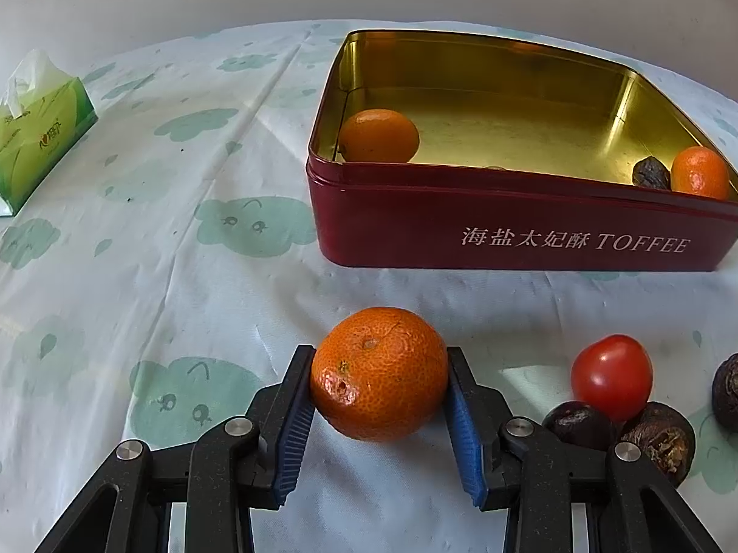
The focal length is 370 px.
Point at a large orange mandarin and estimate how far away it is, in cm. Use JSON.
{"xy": [380, 369], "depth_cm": 9.4}
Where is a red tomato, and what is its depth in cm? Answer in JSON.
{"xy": [610, 372], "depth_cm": 10.0}
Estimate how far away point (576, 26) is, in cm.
46.9
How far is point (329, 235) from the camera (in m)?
0.147
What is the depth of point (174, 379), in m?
0.122
